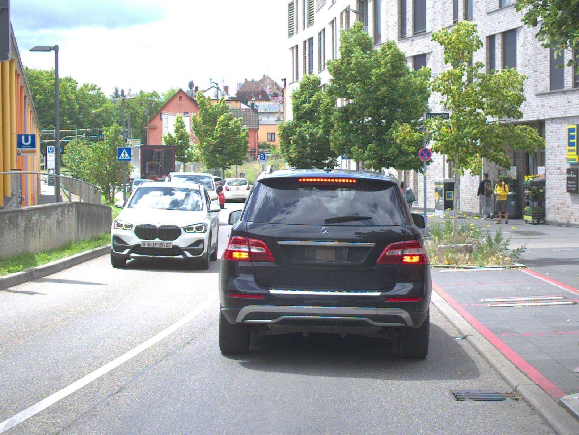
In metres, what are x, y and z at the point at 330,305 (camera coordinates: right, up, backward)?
(0.34, -0.72, -10.25)

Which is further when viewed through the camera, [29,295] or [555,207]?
[555,207]

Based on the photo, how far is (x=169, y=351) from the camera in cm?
1181

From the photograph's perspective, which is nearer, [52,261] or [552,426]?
[552,426]

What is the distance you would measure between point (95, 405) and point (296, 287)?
7.02 ft

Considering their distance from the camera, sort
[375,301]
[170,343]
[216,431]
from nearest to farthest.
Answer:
1. [216,431]
2. [375,301]
3. [170,343]

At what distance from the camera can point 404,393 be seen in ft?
31.6

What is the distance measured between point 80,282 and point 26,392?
33.1 feet

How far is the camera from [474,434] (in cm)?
811

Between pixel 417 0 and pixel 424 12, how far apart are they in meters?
0.77

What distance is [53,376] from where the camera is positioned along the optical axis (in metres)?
10.1

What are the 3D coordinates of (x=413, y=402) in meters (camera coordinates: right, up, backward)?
(0.94, -1.39, -9.36)

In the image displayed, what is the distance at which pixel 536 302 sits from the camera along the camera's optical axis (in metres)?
16.4

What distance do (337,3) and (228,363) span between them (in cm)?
6536

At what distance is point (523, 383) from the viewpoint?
10013mm

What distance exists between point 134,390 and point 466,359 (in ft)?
11.9

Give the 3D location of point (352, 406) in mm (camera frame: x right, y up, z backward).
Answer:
(468, -1396, -9259)

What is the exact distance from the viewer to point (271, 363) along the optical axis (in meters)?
11.0

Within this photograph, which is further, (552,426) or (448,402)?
(448,402)

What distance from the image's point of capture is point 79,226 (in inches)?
1072

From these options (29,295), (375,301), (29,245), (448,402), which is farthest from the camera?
(29,245)

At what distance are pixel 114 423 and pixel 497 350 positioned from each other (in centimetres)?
487

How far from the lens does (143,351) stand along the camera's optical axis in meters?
11.8
